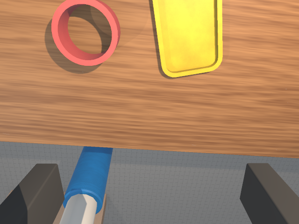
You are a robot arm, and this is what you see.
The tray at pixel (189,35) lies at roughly 35.9 cm from the camera.
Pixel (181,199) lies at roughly 162.1 cm from the camera.
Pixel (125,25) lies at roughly 35.1 cm from the camera.
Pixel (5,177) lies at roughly 146.0 cm from the camera.
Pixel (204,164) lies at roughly 148.2 cm from the camera.
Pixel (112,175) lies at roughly 149.1 cm from the camera.
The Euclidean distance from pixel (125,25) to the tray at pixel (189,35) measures 10.5 cm.
